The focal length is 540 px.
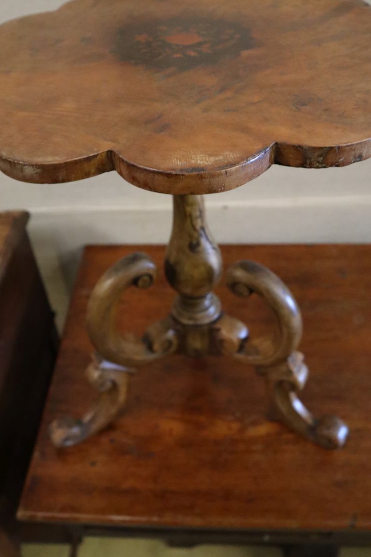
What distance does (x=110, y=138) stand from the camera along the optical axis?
1.63 ft

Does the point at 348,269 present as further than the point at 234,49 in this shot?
Yes

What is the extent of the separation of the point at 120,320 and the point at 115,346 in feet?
0.80

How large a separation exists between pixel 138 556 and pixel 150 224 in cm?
73

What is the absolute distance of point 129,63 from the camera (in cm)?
60

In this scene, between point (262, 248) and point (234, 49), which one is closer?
point (234, 49)

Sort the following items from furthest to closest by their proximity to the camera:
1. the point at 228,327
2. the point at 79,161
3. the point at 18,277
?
the point at 18,277
the point at 228,327
the point at 79,161

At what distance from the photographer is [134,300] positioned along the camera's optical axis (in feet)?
3.64

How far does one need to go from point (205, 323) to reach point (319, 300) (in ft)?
1.11

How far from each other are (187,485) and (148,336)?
229 mm

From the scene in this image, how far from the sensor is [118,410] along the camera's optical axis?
0.89 metres

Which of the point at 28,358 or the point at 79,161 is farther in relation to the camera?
the point at 28,358

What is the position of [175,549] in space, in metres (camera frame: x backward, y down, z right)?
(-1.23, 0.60, -0.02)

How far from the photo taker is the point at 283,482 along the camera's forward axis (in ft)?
2.71

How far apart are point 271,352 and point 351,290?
1.19ft

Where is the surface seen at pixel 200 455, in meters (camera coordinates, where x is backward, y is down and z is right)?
(-0.86, 0.28, 0.02)

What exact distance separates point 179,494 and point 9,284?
0.49 meters

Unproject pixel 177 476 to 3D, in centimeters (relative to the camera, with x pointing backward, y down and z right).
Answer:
(-84, 30, -1)

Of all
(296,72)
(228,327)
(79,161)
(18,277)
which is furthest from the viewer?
(18,277)

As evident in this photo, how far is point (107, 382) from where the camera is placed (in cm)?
85

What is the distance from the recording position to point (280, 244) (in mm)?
1197

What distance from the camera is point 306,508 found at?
2.61ft

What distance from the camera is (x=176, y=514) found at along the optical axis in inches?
31.3
